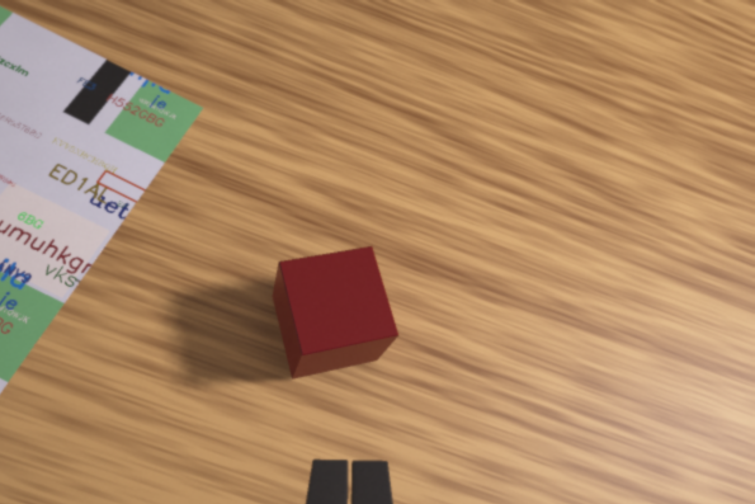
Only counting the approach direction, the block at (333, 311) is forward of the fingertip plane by 6.5 centimetres.
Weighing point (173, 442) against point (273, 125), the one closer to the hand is point (173, 442).
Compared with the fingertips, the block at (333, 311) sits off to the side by 0.6 centimetres left.
